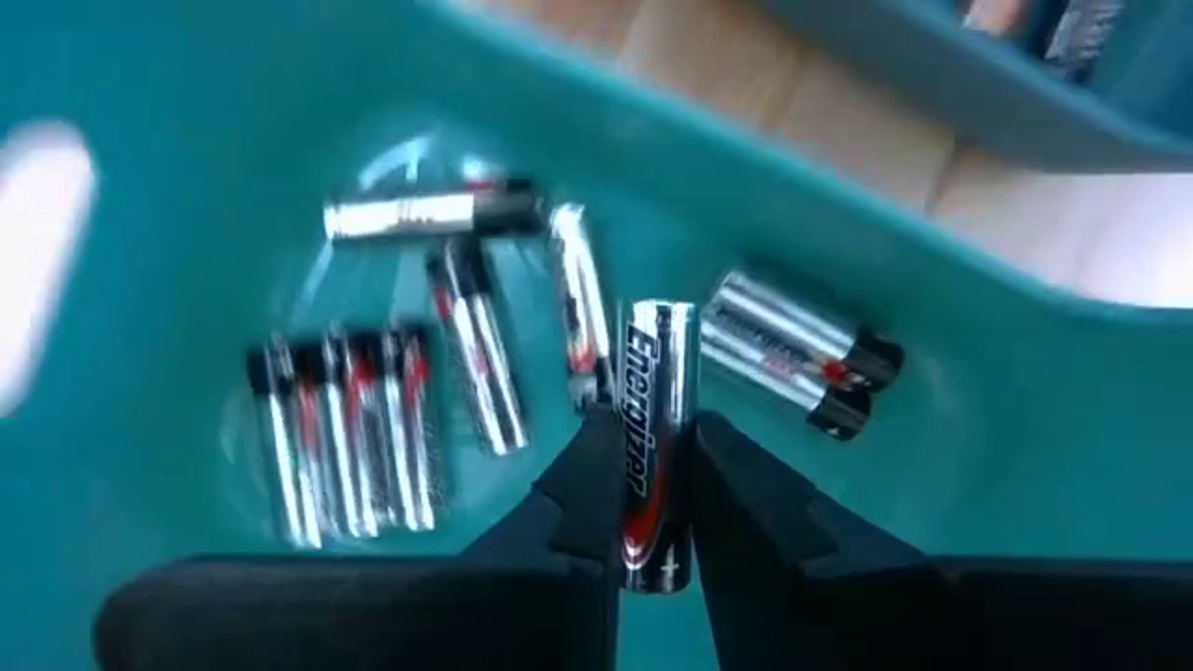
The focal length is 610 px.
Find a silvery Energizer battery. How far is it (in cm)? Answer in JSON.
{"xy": [660, 325], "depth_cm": 9.6}
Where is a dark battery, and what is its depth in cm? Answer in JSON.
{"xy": [295, 494], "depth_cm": 14.6}
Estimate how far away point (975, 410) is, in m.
0.15
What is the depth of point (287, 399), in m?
0.14
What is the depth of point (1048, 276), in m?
0.16
